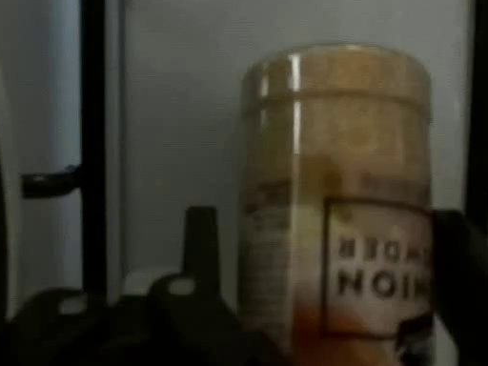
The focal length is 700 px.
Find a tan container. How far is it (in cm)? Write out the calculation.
Pixel: (335, 98)
Opposite edges: (242, 215), (429, 215)
Apparent size = 429 - 242 = 187 px
Real size ≈ 3.9 cm
Depth = focal length · real size / apparent size = 700 · 3.9 / 187 = 14.6 cm
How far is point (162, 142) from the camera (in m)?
0.193
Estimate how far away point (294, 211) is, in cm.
14.3
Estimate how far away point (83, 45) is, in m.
0.189
